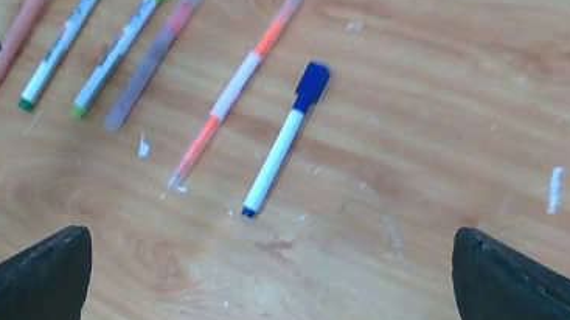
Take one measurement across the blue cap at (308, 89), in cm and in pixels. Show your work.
Physical size ~ 3.2 cm
Opposite edges: (299, 109), (322, 63)
Size in pixels = sqrt((322 - 299)**2 + (109 - 63)**2) = 51 px
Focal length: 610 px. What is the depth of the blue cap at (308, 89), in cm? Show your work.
Depth = focal length * physical size / size in pixels = 610 * 3.2 / 51 = 38.3 cm
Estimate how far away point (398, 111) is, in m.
0.36
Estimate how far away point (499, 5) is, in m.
0.36
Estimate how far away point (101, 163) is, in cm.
40.9
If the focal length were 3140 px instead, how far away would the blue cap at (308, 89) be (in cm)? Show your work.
Depth = focal length * physical size / size in pixels = 3140 * 3.2 / 51 = 197.0 cm
